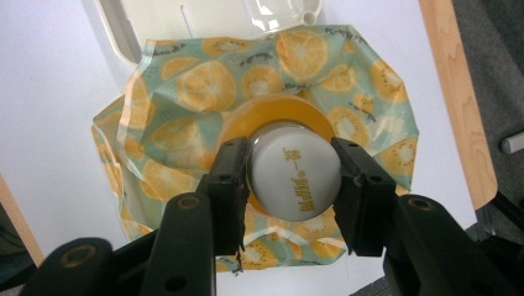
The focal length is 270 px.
If the photo were a map with north at the top, would the white cap seen at (295, 178) be north of the wooden strip seen at (466, 132)?
Answer: no
Suppose the picture is drawn on a screen starting at its bottom row. Which shows up first, the wooden strip seen at (466, 132) or the white cap seen at (295, 178)?
Answer: the white cap
If the white cap seen at (295, 178) and the wooden strip seen at (466, 132) got mixed up and traded places, where would the wooden strip seen at (466, 132) sit relative to the white cap seen at (295, 178) afterward, right or left?
Answer: left
Which of the white cap seen at (295, 178) or the wooden strip seen at (466, 132) would come nearer the other if slid rightward in the camera's view?
Answer: the white cap
Switching sharp focus from the white cap seen at (295, 178) to the wooden strip seen at (466, 132), should the focus distance move farther or nearer?
Answer: farther
